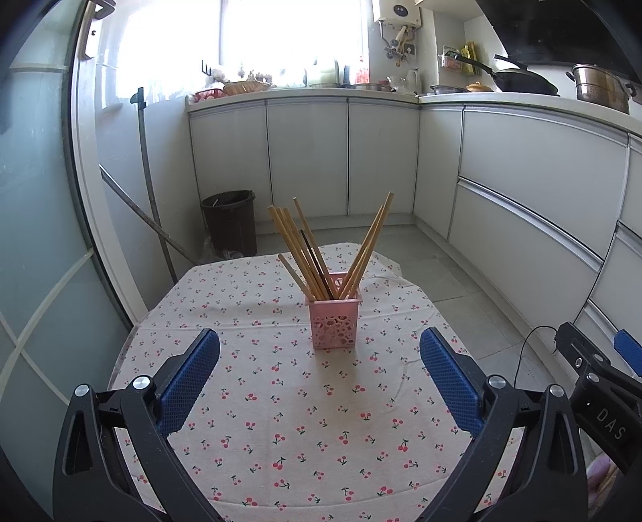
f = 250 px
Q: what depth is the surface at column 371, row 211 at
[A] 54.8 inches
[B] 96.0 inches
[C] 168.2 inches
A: A
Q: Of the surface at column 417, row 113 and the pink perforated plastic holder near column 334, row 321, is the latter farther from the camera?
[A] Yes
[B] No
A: B
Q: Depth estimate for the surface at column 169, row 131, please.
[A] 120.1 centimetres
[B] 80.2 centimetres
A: B
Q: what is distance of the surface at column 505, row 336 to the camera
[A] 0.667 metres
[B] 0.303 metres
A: A
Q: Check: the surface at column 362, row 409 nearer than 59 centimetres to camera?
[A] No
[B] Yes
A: B
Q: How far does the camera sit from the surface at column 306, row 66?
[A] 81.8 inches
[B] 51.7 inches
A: B
